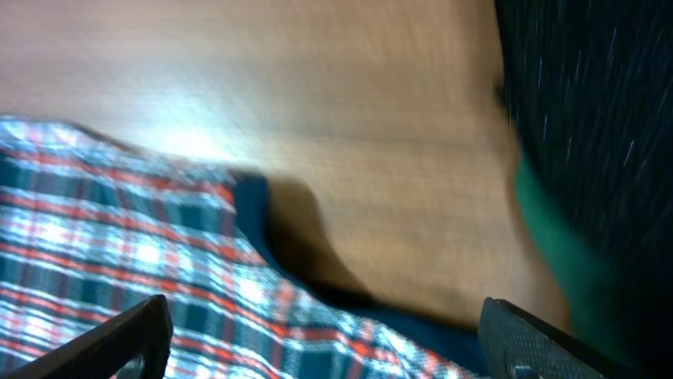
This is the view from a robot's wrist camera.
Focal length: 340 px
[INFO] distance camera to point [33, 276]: 256 mm
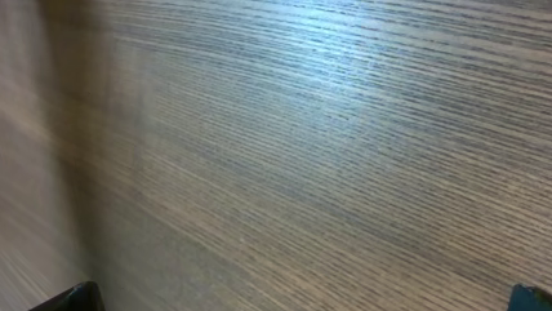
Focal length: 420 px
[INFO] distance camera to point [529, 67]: 136 mm
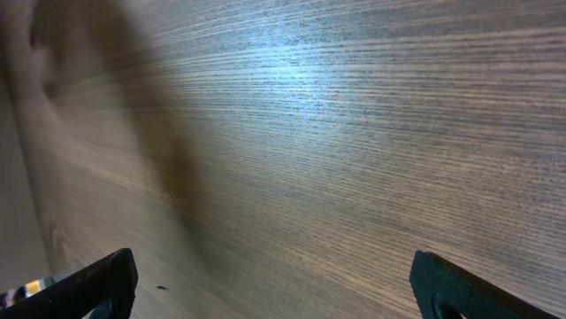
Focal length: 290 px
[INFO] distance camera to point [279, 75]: 188 mm
